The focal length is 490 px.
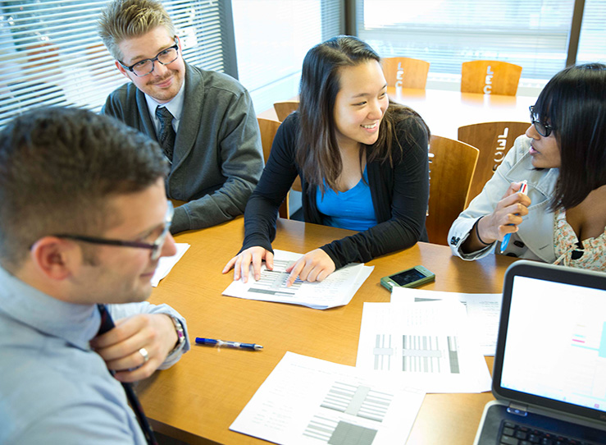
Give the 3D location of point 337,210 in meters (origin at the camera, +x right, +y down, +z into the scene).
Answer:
(0.12, -0.04, 1.78)

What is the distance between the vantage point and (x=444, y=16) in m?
4.42

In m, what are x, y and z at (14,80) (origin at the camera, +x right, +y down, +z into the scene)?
(-1.21, -0.59, 2.06)

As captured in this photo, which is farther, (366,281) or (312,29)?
(312,29)

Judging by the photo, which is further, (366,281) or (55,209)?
(366,281)

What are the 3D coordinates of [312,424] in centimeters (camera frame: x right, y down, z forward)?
(2, 39, 94)

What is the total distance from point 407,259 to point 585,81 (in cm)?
66

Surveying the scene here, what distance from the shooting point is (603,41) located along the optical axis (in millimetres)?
3902

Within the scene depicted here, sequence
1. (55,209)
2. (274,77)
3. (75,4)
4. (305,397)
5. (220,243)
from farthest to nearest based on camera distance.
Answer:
1. (274,77)
2. (75,4)
3. (220,243)
4. (305,397)
5. (55,209)

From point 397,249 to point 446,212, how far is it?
0.48m

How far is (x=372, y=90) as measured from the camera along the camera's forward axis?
153 centimetres

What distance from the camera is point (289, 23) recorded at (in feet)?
12.6

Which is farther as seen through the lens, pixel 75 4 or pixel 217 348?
pixel 75 4

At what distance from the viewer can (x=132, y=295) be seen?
0.76 meters

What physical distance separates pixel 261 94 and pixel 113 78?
1.34m

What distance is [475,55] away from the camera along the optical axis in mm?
4434

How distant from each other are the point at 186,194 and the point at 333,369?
1150mm

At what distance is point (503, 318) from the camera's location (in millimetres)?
908

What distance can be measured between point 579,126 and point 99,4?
2.21 metres

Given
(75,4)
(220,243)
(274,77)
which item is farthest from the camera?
(274,77)

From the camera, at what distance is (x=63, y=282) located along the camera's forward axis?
0.70 m

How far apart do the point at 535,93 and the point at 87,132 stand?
434cm

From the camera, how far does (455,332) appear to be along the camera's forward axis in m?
1.16
